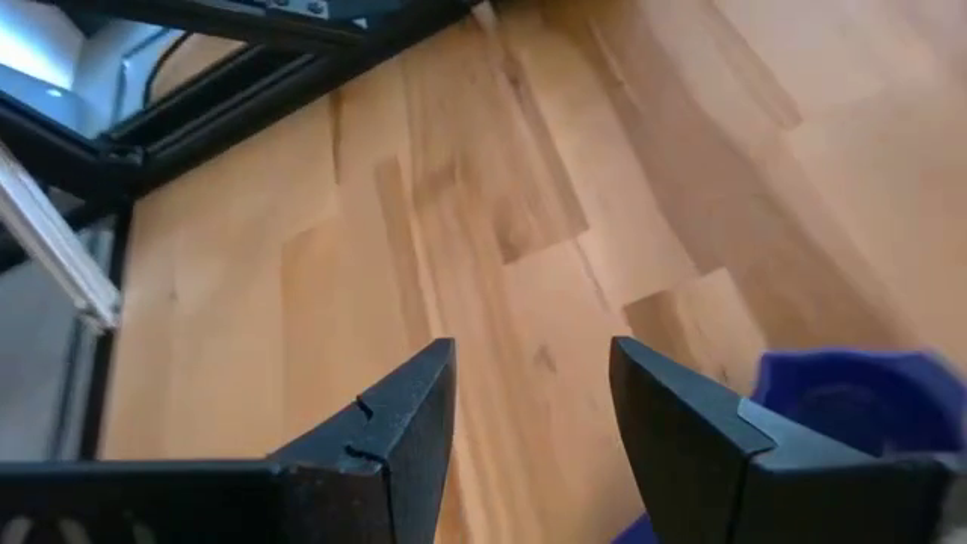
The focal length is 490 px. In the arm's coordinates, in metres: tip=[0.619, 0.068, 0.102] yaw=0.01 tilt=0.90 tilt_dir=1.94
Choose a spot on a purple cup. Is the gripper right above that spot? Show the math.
Purple cup: at (846, 401)
Spot straight below the gripper: (622, 426)
Offset right in the picture ≈ 0.074 m
Offset up in the picture ≈ 0.002 m
Picture right, in the arm's axes = (cos(yaw), sin(yaw)) = (cos(0.01), sin(0.01)) = (1.000, 0.010)
Picture up, in the arm's axes = (-sin(yaw), cos(yaw)) = (-0.010, 1.000)
Move = offset right * picture right + offset up * picture up = 0.074 * (1.000, 0.010) + 0.002 * (-0.010, 1.000) = (0.074, 0.003) m
Target = tip + move = (0.619, 0.068) + (0.074, 0.003) = (0.693, 0.071) m
Distance to move = sqrt(0.074^2 + 0.003^2) = 0.074 m
Lined up (within 0.02 m)? 0.074 >= 0.02, so no
